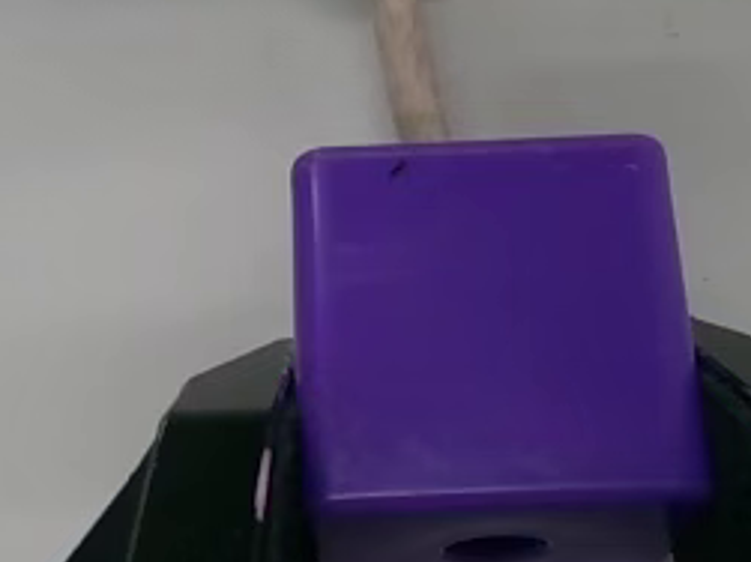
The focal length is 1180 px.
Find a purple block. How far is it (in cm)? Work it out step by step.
Pixel: (489, 357)
Endpoints: (298, 373), (696, 358)
Size in pixels = √((696 − 298)² + (373 − 358)²) = 398 px
Real size ≈ 2.7 cm
Depth = focal length × real size ÷ size in pixels = 1180 × 2.7 ÷ 398 = 8.0 cm
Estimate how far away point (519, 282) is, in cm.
8.3
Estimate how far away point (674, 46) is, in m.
0.123
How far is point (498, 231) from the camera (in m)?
0.085
